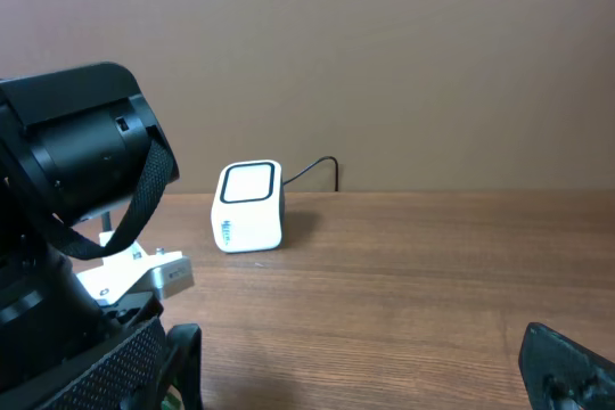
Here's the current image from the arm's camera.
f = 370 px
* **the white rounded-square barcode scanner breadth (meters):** 0.094
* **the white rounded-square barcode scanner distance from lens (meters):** 0.482
